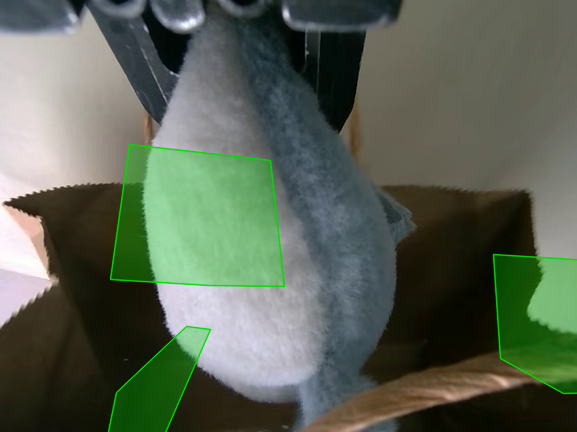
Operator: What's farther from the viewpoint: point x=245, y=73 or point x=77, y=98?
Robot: point x=77, y=98
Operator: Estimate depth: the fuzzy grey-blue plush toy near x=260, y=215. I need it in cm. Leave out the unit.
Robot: 5.4
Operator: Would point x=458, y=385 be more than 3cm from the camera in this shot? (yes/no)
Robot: Yes.
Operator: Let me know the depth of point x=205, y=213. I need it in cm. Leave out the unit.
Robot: 5.5
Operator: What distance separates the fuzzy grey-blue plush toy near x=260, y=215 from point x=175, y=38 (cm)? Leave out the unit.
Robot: 3.6
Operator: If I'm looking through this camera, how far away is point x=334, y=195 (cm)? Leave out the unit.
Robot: 5.6
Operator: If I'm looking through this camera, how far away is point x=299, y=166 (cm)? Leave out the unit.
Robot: 5.5
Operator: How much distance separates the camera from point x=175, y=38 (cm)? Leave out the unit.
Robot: 6.3
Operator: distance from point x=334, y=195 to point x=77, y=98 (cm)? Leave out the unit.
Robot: 14.6
